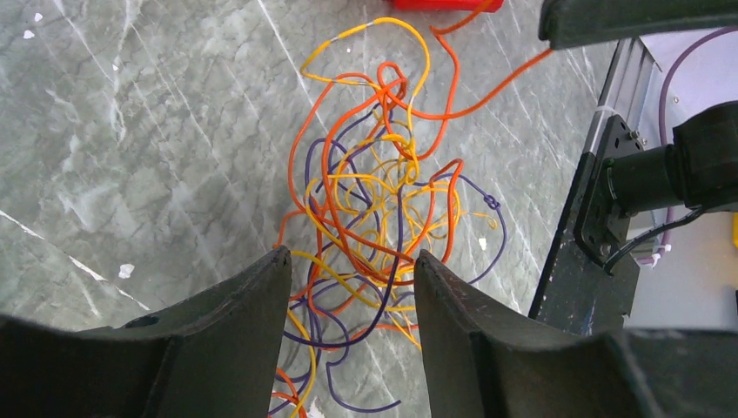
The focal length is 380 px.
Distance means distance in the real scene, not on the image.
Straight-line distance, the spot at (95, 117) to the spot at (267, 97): 9 cm.
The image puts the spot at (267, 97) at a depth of 23 cm.
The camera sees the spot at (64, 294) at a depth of 17 cm.
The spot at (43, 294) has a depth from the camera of 16 cm.
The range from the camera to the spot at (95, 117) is 18 cm.
